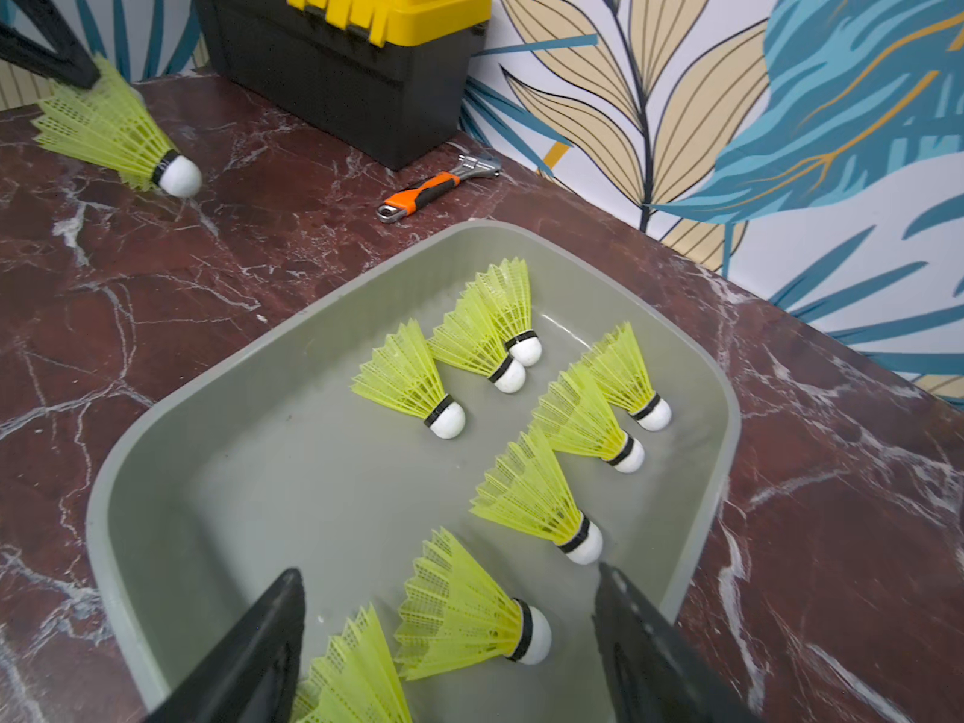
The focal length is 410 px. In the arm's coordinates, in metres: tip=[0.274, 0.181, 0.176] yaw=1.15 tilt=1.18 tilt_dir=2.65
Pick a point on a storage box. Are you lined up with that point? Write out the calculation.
Storage box: pixel (285, 487)
Where the gripper would land if lowered straight down: (400, 661)
Error right in the picture ~ -0.079 m
Error up in the picture ~ 0.085 m
Picture right, in the arm's axes = (cos(yaw), sin(yaw)) = (cos(1.15), sin(1.15)) = (0.408, 0.913)
Picture up, in the arm's axes = (-sin(yaw), cos(yaw)) = (-0.913, 0.408)
Move = error right * picture right + error up * picture up = -0.079 * (0.408, 0.913) + 0.085 * (-0.913, 0.408) = (-0.110, -0.037) m
Goal = tip + move = (0.274, 0.181) + (-0.110, -0.037) = (0.164, 0.144) m
Distance to move = sqrt((-0.110)**2 + (-0.037)**2) = 0.116 m
Lined up (within 0.02 m)? 0.116 >= 0.02, so no
